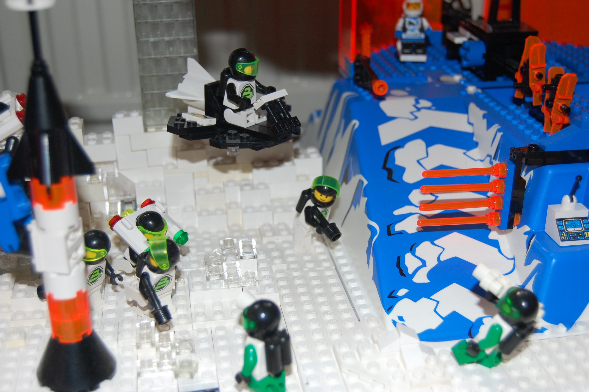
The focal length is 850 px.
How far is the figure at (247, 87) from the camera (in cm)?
42.2
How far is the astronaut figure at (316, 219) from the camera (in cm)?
42.7
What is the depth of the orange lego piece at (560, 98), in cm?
40.9
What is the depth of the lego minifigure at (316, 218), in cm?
42.7
